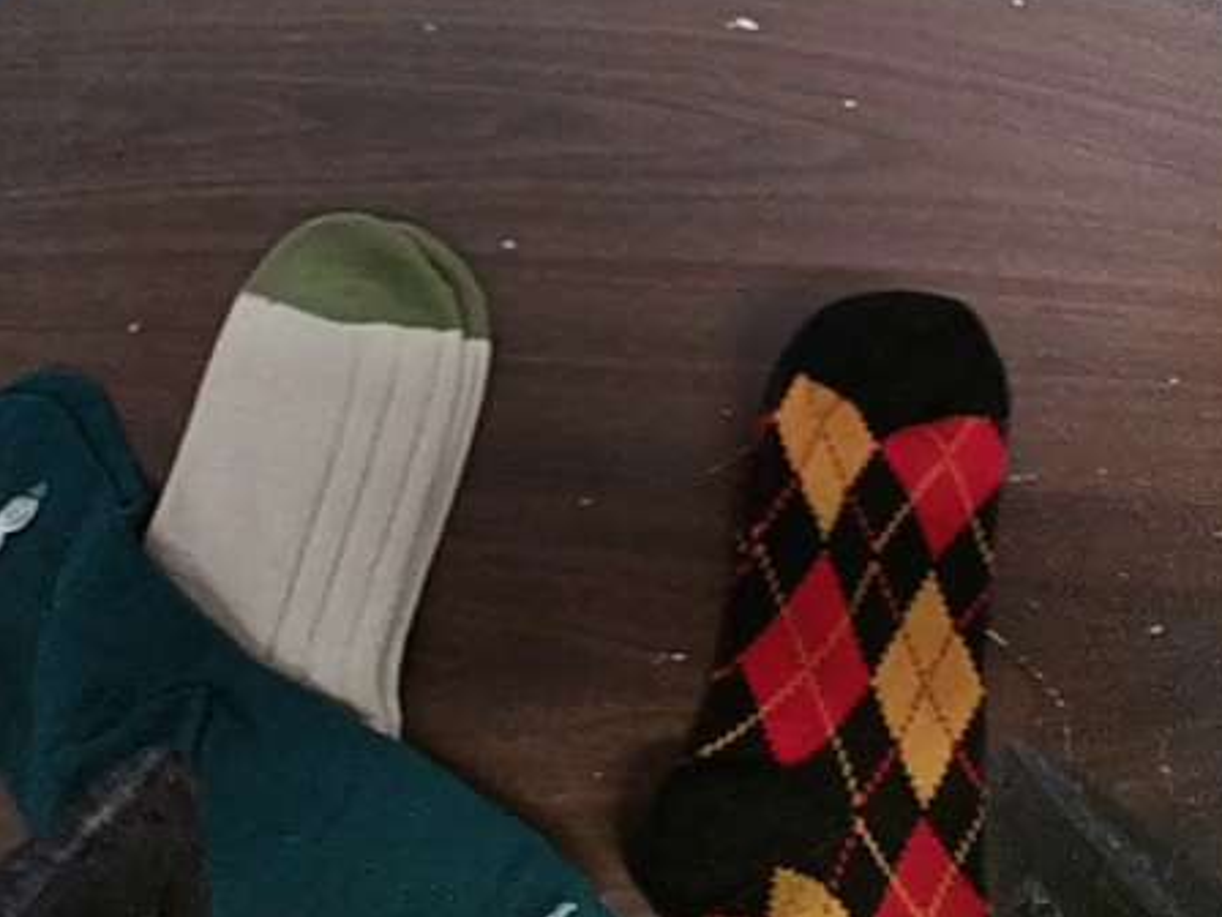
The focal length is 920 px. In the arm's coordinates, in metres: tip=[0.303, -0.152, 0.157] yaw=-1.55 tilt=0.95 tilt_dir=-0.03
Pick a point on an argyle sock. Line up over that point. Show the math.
Argyle sock: pixel (814, 833)
Spot straight below the gripper: (561, 811)
Gap right in the image ≈ 0.065 m
Gap up in the image ≈ -0.008 m
Image right, in the arm's axes = (cos(yaw), sin(yaw)) = (cos(-1.55), sin(-1.55)) = (0.021, -1.000)
Image up, in the arm's axes = (-sin(yaw), cos(yaw)) = (1.000, 0.021)
Move = gap right · image right + gap up · image up = 0.065 · (0.021, -1.000) + (-0.008) · (1.000, 0.021) = (-0.007, -0.065) m
Goal = tip + move = (0.303, -0.152) + (-0.007, -0.065) = (0.296, -0.217) m
Length of the move = √((-0.007)² + (-0.065)²) = 0.065 m
Lined up already (within 0.02 m)? 0.065 ≥ 0.02, so no
